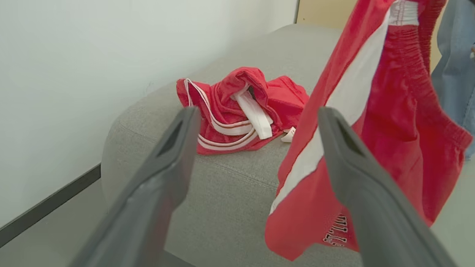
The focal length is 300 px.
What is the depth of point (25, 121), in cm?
67.7
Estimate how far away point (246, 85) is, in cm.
48.8
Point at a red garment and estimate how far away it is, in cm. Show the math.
Location: (249, 105)
Edges: (237, 69), (253, 149)
Apparent size = sqrt((253 - 237)**2 + (149 - 69)**2) = 82 px
Real size ~ 14.0 cm
Distance = focal length * real size / apparent size = 300 * 14.0 / 82 = 51.2 cm
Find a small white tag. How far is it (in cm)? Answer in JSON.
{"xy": [402, 7], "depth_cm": 25.9}
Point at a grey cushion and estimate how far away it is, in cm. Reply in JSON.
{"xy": [217, 228], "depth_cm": 50.1}
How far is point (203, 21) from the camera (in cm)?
122.8
